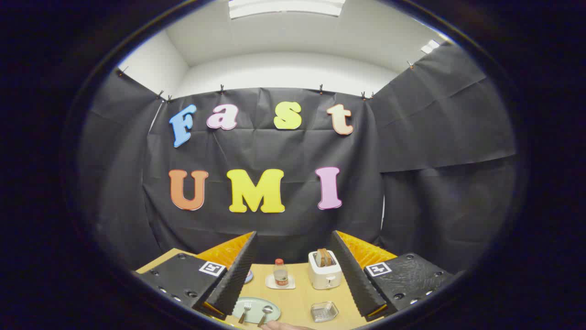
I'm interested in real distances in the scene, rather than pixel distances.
1. What is the distance between point (316, 231) and point (218, 74), measured point to point? Tell me briefly.
Roughly 179.8 centimeters.
2. Estimate the distance that separates point (230, 70) and point (254, 189). Tell me briefly.
It comes to 135.4 centimeters.
3. How far into the scene is point (230, 70), counting from the camera? Tell me briefly.
I'd say 104.3 centimeters.
4. How far from the camera would you say point (244, 196) is? Tell me briefly.
I'd say 84.8 centimeters.
5. Could you estimate how far point (294, 127) is from the camera? Tell me briefly.
Approximately 98.4 centimeters.
